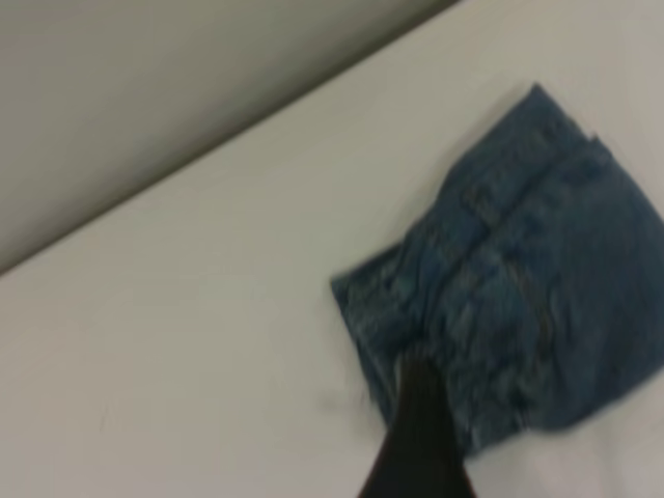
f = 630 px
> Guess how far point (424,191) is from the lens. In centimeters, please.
53.6 cm
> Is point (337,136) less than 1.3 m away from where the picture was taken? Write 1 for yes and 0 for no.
1
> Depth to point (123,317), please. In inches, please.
21.3 in
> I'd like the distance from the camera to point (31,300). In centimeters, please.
55.4 cm
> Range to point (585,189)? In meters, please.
0.473 m
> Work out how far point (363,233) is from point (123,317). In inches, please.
8.5 in
